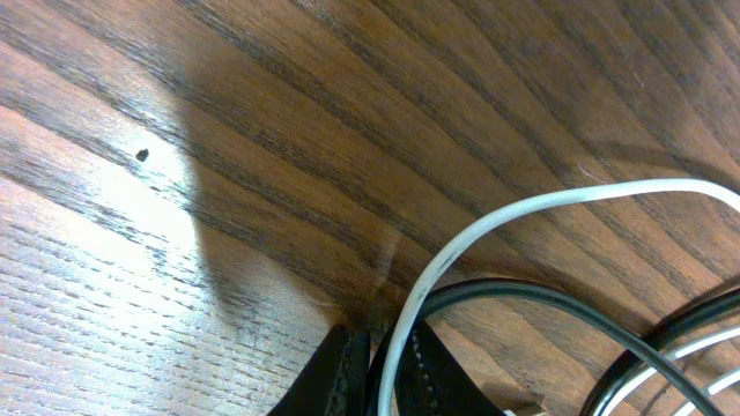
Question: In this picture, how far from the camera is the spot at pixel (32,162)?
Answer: 2.6 inches.

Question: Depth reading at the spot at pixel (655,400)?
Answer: 5.2 inches.

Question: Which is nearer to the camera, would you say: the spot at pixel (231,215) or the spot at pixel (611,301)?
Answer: The spot at pixel (231,215).

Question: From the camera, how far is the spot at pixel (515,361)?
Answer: 4.4 inches.

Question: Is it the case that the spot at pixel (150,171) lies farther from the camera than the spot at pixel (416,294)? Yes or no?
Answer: No.

